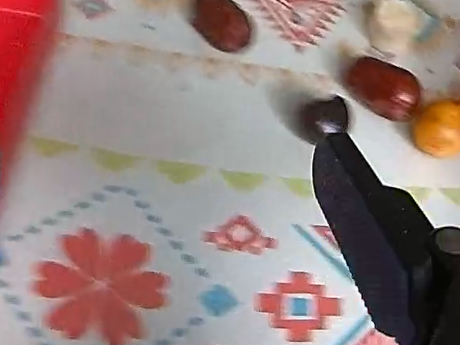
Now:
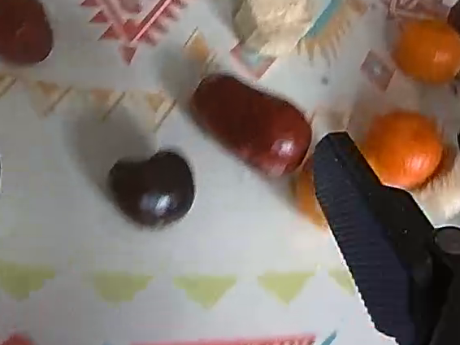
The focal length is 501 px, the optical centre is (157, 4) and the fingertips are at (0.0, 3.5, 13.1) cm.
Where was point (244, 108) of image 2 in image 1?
[379, 75]
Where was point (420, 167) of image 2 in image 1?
out of view
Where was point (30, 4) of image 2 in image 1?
[239, 14]
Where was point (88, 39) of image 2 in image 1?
[272, 39]
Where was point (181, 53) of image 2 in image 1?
[334, 50]
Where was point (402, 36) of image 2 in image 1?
out of view
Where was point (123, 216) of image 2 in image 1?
[307, 145]
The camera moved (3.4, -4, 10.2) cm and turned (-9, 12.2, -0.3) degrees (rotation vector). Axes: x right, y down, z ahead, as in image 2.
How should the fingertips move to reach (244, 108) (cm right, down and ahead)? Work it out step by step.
Match in image 1: (379, 75)
Lens distortion: noticeable, but triangulation still works here
Without the rotation = (379, 75) rotated by (9, -12.2, 0.3) degrees = (259, -6)
Parallax in y = -6 - 108 = -114 px
Pixels from centre = -6 - 4 = -10 px
Depth = (focal length × move down - pixels from centre × move ahead) / parallax = (501 × (-4) - (-10) × 10.2) / (-114) = (-2004 - (-102)) / (-114) = -1902 / (-114) = 16.7 cm
Right of the camera = (x - centre x) × depth / focal length = (244 - 157) × 16.7 / 501 = 2.9 cm
Down from the camera = (y - centre y) × depth / focal length = (108 - 4) × 16.7 / 501 = 3.5 cm
Offset = (right, down, depth) - fingertips = (2.9, 3.5, 16.7) - (0.0, 3.5, 13.1) = (2.9, 0.0, 3.6) cm
Between the fingers? no
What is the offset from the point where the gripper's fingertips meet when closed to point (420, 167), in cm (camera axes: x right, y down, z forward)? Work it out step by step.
Match in image 1: out of view, so can't triangulate
Depth by eye ≈ 17.7 cm
Right of the camera ≈ 10.8 cm
Down from the camera ≈ 6.7 cm
Offset = (right, down, depth) - fingertips = (10.8, 6.7, 17.7) - (0.0, 3.5, 13.1) = (10.8, 3.2, 4.6) cm
Between the fingers? no
